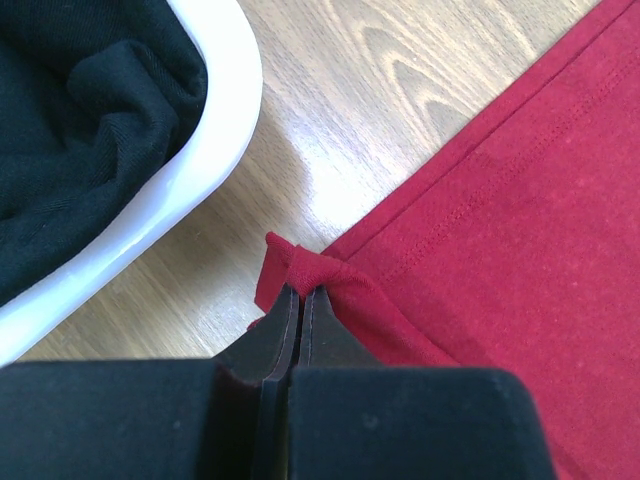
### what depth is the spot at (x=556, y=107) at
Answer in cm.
19.9

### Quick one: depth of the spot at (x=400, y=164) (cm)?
20.3

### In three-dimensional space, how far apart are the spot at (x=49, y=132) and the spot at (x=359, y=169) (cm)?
13.3

